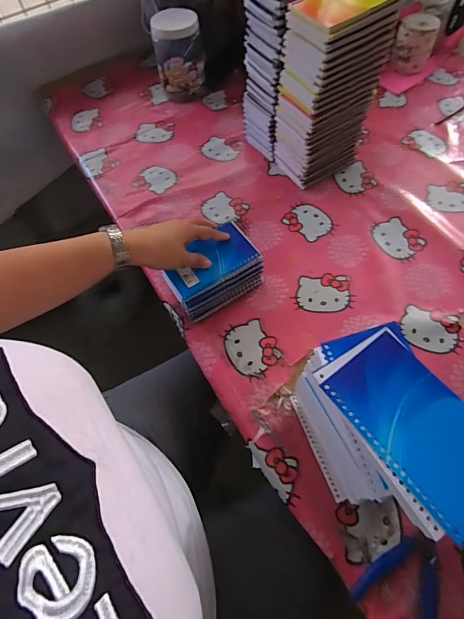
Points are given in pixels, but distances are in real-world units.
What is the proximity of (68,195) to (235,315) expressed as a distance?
738 mm

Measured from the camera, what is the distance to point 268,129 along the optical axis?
67.5 cm

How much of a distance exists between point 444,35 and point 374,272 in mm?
720

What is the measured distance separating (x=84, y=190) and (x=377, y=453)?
102.6cm

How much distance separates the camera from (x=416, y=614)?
418 millimetres

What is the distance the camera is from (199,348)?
563 millimetres

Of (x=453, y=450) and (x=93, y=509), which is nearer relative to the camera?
(x=93, y=509)

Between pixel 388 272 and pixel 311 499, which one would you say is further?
pixel 388 272

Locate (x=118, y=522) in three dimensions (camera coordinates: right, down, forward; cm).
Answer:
(-6.5, 12.0, 22.7)

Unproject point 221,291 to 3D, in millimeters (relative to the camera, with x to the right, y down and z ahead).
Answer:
(-16, -30, 558)

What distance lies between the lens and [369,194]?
26.52 inches

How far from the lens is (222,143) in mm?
758

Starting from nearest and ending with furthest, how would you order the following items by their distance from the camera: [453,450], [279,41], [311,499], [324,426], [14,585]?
[14,585] < [453,450] < [324,426] < [311,499] < [279,41]

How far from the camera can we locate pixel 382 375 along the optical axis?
0.316 metres

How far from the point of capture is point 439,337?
0.550 metres

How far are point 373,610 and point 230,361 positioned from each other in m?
0.307

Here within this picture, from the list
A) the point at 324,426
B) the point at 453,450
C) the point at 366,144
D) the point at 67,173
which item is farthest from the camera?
the point at 67,173

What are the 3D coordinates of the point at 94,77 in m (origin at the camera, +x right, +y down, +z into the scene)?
(-0.339, -0.576, 0.873)

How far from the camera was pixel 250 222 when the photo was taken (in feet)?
2.165

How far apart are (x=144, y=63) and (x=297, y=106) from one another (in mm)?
564

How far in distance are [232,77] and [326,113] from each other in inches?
15.86

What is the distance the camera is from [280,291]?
0.597m

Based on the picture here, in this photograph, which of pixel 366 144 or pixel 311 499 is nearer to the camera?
pixel 311 499
